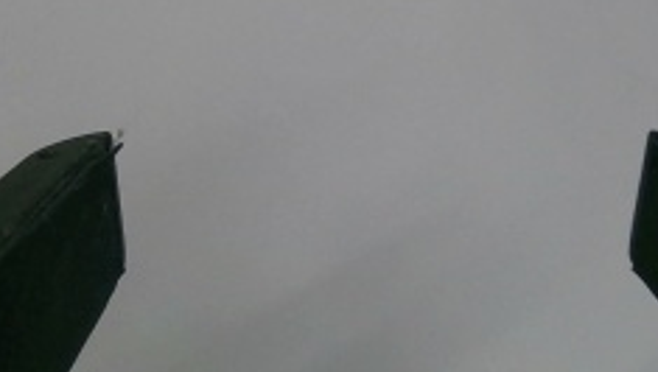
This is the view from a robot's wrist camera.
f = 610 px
Let me check the distance from the spot at pixel (54,4) to the spot at pixel (186,213). Answer in inches. Roughly is fine. Leave out the unit. Answer: 5
What's the camera depth reading for the spot at pixel (133,188) in inches? Roughly is fine. Leave out the unit. Answer: 8
Out of the spot at pixel (54,4) and the spot at pixel (239,320), which is closer in? Answer: spot at pixel (239,320)
Tell me the distance from the camera to the spot at pixel (600,138). Answer in inches. Roughly is fine. Leave out the unit. Answer: 9
Tell me the distance from the camera to the spot at pixel (133,225). Answer in inches. Roughly is fine. Leave out the unit. Answer: 8
Tell me the distance from the viewpoint to the spot at pixel (186,213). Answer in inches. Roughly is fine. Leave out the unit. Answer: 8
